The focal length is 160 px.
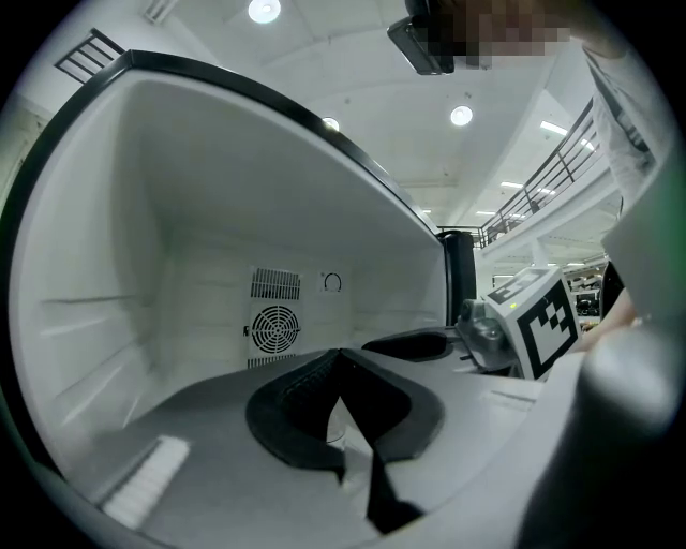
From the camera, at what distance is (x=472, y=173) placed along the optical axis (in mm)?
4439

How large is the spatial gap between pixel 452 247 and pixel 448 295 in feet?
0.277

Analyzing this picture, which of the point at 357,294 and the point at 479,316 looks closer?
the point at 479,316

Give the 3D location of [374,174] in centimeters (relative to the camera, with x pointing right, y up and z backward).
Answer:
(3.0, 7.9, -12.0)

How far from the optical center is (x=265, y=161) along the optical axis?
0.091 metres

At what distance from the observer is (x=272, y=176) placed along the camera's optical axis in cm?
10.7

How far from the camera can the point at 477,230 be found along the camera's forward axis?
4848mm

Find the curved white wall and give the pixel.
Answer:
[97,269]

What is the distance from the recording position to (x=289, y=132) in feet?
0.240

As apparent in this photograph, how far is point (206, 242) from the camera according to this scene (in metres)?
0.197

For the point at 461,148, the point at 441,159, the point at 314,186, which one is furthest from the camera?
the point at 441,159

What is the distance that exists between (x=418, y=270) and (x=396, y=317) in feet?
0.315

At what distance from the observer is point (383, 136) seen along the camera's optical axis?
401.5 cm

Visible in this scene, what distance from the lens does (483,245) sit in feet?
15.362

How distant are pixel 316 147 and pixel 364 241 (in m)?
0.165

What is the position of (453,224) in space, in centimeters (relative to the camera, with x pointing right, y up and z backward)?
(568.2, 226.2, -681.3)

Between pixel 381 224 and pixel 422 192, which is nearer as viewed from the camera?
pixel 381 224

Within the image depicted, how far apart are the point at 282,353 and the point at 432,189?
7.815m
